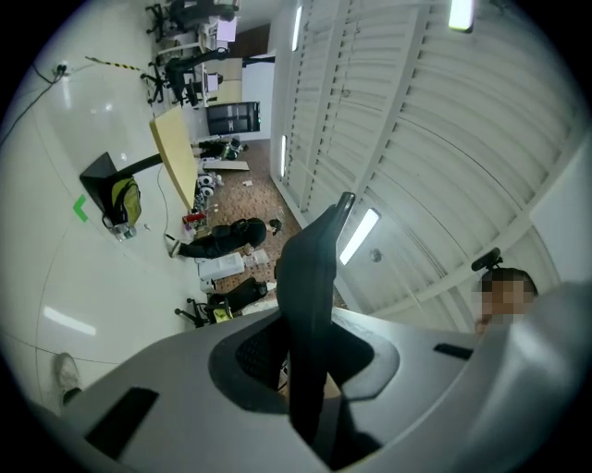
Along the depth axis, point (204, 186) lies beyond point (403, 180) by 2.27m.
Seen from the camera, point (372, 116) lies at a depth of 1.44m.
The distance from the camera to point (380, 185) is 1.76m.
The distance from the camera to point (380, 190) is 1.79m.
Point (377, 298) appears at a camera distance of 2.33m.
In camera coordinates, point (349, 307) has a depth of 2.60m.
